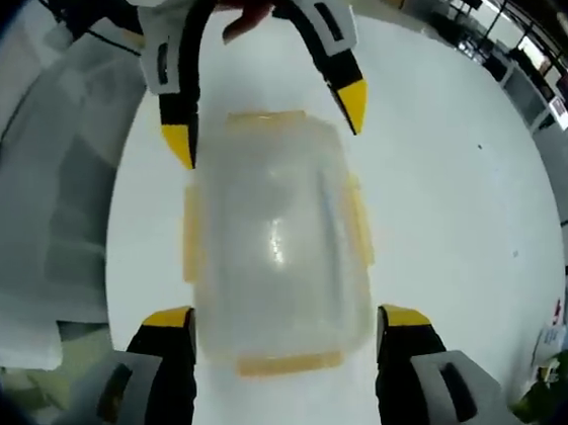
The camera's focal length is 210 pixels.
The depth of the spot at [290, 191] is 8.5 in.
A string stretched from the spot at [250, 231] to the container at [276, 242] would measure 1.1 in.
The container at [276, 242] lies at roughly 7.9 in from the camera.
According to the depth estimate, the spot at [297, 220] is 8.2 in from the camera.
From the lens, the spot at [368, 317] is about 7.1 in away.
